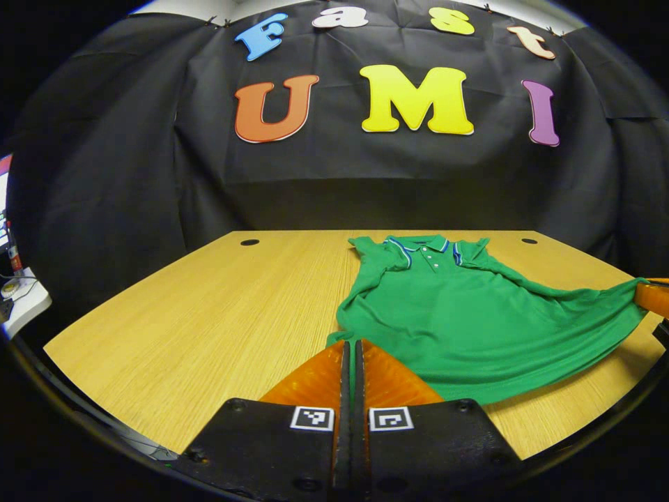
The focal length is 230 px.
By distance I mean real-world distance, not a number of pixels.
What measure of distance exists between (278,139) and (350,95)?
1.005 ft

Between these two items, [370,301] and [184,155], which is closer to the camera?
[370,301]

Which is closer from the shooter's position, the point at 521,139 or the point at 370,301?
the point at 370,301

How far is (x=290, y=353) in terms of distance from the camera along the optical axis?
0.21m

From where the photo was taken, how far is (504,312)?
22.5 centimetres

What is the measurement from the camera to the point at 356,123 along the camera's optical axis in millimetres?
622

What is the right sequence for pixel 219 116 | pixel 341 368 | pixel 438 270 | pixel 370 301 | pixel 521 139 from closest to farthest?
pixel 341 368, pixel 370 301, pixel 438 270, pixel 521 139, pixel 219 116

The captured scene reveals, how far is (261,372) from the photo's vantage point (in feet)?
0.59

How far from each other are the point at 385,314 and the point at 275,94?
2.806ft

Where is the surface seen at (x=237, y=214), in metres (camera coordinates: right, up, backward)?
(-0.336, 0.143, -0.713)

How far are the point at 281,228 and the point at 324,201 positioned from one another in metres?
0.17

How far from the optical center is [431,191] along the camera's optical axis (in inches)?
25.15

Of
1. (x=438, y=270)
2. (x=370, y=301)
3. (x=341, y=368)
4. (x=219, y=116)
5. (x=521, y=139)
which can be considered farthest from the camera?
(x=219, y=116)

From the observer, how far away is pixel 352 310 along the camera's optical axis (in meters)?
0.27

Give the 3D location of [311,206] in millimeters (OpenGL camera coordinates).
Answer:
(-77, 164, -702)

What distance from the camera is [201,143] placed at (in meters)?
0.62

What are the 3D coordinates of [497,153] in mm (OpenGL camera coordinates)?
(533, 379, -531)

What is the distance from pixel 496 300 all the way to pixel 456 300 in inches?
2.66

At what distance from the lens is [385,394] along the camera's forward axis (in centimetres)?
7.7

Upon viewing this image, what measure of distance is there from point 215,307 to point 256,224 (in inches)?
18.86

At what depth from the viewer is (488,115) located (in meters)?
0.49

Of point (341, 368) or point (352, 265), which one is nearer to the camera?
point (341, 368)

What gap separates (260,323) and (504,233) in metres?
0.75
